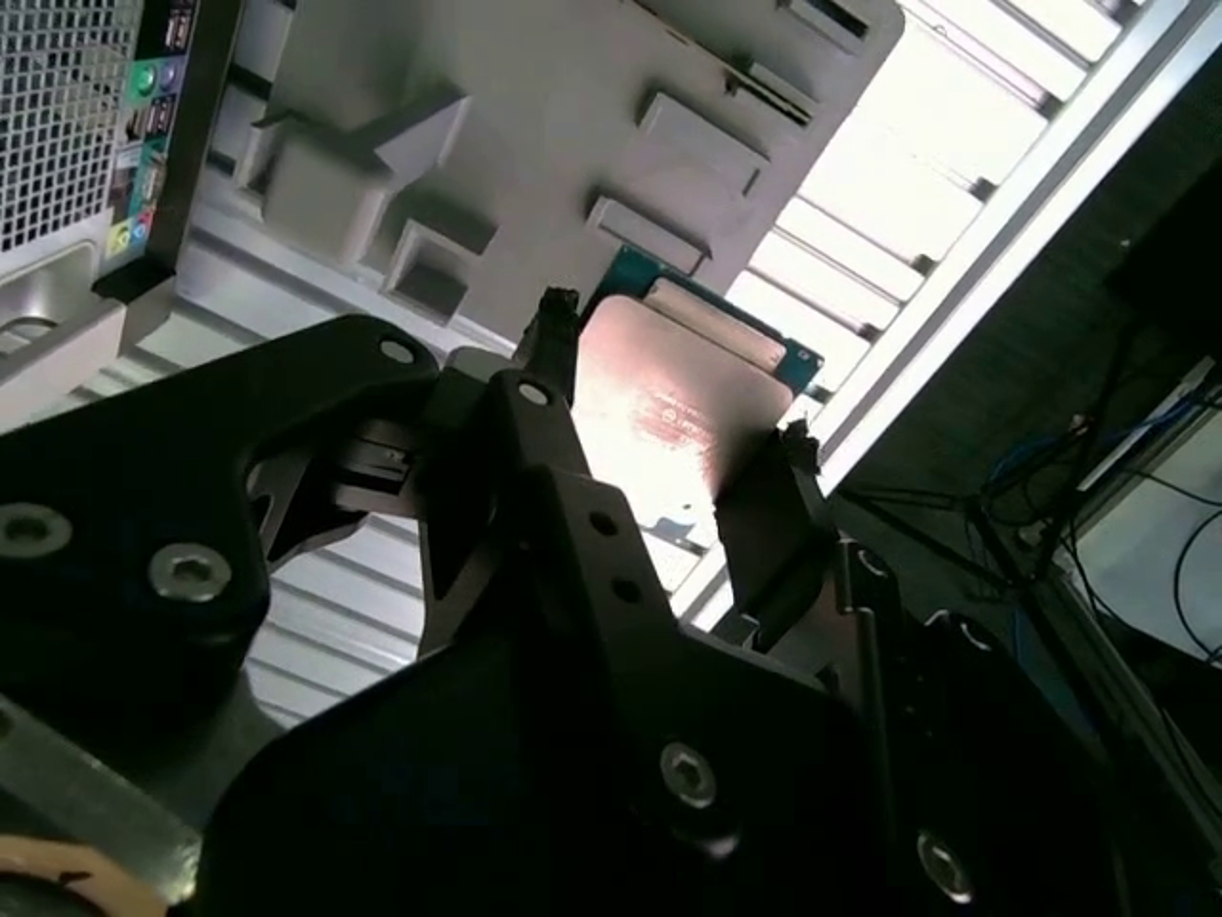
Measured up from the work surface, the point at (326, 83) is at 0.0 centimeters.
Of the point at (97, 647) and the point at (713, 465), the point at (713, 465) is lower.
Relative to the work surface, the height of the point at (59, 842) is 32.1 centimeters.
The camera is 35.0 centimeters above the work surface.
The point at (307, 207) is 14.1 centimeters above the work surface.
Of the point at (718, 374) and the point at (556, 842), the point at (718, 374) is lower.
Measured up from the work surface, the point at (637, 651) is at 30.0 centimeters.
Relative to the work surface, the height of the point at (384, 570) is 0.0 centimeters.
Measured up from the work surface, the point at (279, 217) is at 14.0 centimeters.
